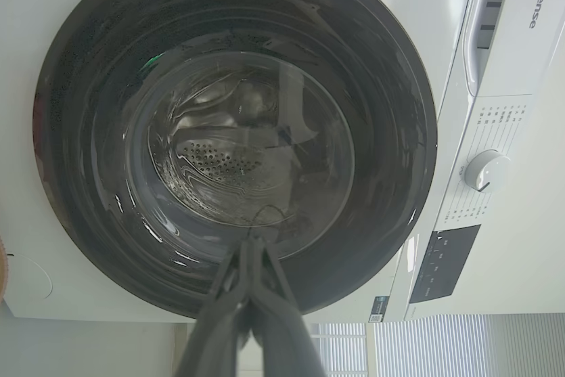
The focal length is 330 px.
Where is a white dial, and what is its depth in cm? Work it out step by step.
Location: (486, 170)
Edges: (476, 189), (496, 150)
Size in pixels = √((496 - 476)² + (189 - 150)²) = 44 px
Actual size ≈ 5.7 cm
Distance = focal length × actual size / size in pixels = 330 × 5.7 / 44 = 42.8 cm
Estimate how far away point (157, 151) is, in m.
0.479
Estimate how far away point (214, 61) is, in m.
0.392
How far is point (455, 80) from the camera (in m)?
0.380
